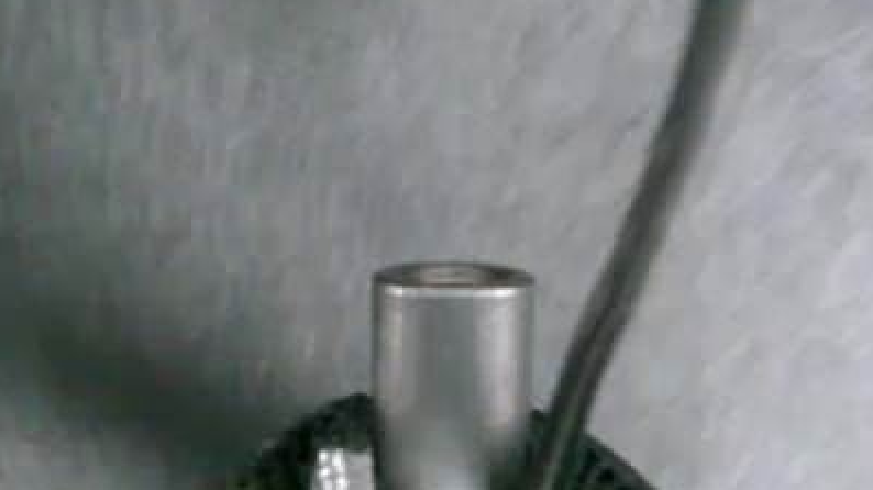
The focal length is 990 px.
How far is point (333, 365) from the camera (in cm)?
21.9
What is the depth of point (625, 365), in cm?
21.6
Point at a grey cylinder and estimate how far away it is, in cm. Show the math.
Pixel: (451, 321)
Opposite edges: (374, 428), (526, 428)
Size in the image = 526 - 374 = 152 px
Physical size ≈ 1.7 cm
Distance from the camera = focal length × physical size / size in the image = 990 × 1.7 / 152 = 11.1 cm
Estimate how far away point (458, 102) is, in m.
0.184
